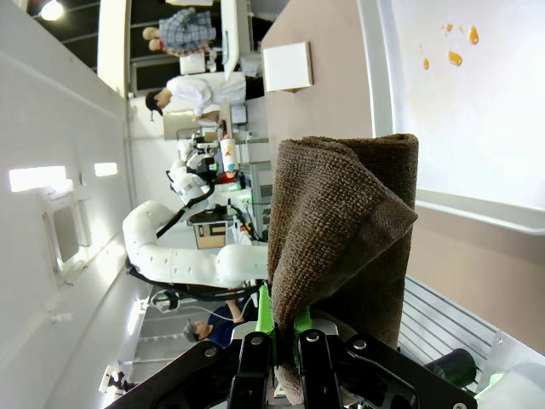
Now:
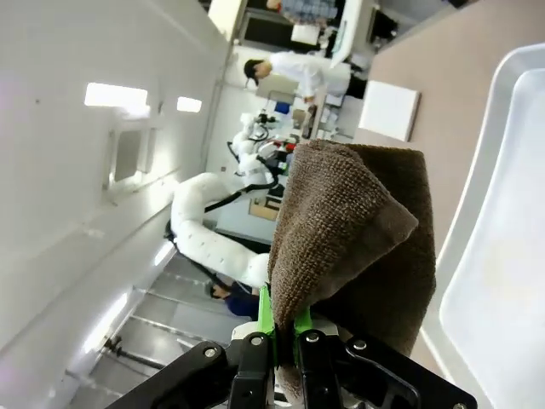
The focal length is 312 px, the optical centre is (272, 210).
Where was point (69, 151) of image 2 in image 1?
[11, 242]
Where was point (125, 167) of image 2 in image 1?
[68, 245]
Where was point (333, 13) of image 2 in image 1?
[212, 33]
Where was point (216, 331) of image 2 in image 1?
hidden
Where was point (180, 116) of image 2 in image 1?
[101, 181]
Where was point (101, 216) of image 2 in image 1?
[62, 299]
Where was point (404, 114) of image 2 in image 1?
[301, 64]
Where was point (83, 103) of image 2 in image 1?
[10, 191]
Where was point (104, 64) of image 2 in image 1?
[17, 148]
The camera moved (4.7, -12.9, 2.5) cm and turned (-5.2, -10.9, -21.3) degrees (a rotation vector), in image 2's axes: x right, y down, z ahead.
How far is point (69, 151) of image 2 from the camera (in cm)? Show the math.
In image 1: (11, 242)
Lens distortion: too large to triangulate
Estimated depth ≈ 196.5 cm
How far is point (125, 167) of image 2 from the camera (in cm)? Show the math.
In image 1: (68, 245)
Lens distortion: too large to triangulate
Estimated depth ≈ 296.6 cm
